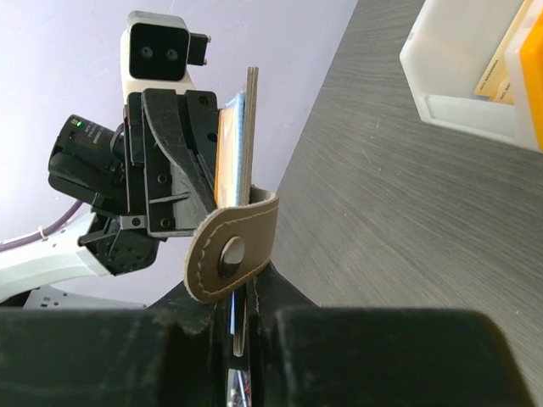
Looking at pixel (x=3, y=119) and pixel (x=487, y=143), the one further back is pixel (x=3, y=119).
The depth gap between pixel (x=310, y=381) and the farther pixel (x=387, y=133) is 40.8 centimeters.
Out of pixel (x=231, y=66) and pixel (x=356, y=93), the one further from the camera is pixel (x=231, y=66).
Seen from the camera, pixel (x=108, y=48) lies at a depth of 64.2 centimeters.
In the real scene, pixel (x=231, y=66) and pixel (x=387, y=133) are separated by 38.0 centimeters, point to point.
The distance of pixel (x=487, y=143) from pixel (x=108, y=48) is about 62.2 centimeters.
